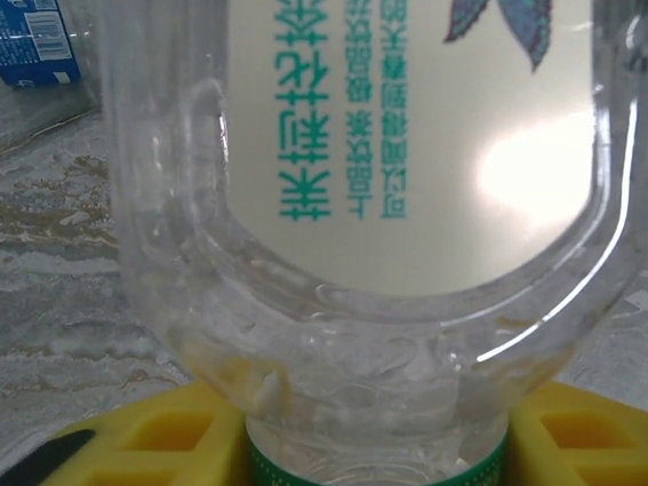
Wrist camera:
The Euclidean distance from the gripper fingertips to the blue label is 13.3 inches.
From the end effector fingertips to the bottle seen at (x=380, y=148) it is 2.3 inches.
